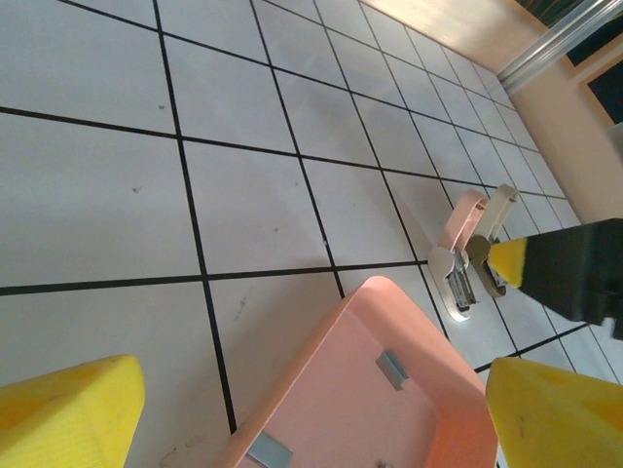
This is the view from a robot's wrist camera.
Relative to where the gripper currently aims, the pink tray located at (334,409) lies 0.013 m right and 0.123 m down.
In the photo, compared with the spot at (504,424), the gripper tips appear higher.
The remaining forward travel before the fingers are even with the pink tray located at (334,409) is 0.091 m.
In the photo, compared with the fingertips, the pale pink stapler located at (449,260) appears higher.
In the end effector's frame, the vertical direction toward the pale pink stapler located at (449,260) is down.
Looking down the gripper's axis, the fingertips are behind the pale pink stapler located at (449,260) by 0.224 m.
